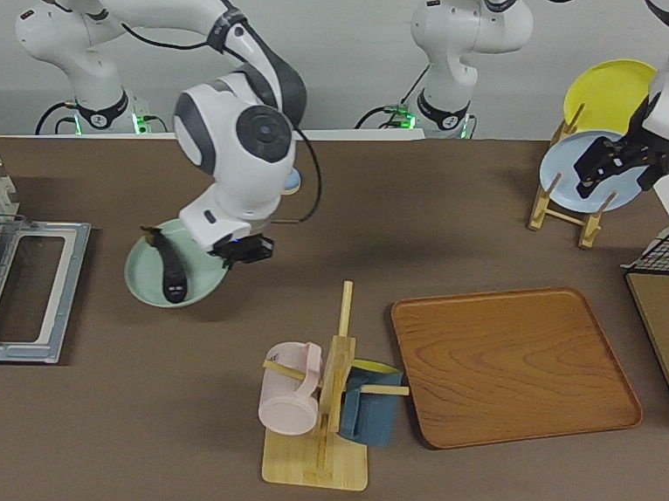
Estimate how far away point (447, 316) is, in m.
0.97
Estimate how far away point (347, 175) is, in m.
1.19
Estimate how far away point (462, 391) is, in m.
0.90
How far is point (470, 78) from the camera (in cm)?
121.6
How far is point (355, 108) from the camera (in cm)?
195.9
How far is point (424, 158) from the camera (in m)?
1.22
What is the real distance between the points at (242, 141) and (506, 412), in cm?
63.0
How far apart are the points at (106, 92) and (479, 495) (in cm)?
108.3
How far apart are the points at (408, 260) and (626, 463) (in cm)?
47.6
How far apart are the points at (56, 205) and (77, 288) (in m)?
0.24
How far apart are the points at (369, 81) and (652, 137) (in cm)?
132.9
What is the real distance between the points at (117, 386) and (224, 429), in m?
0.20
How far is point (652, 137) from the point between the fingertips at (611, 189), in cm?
13.5
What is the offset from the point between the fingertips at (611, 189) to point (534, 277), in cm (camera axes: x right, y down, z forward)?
3.0, 14.2, 28.1
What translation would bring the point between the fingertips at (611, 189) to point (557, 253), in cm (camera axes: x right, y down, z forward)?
9.4, 9.6, 31.9
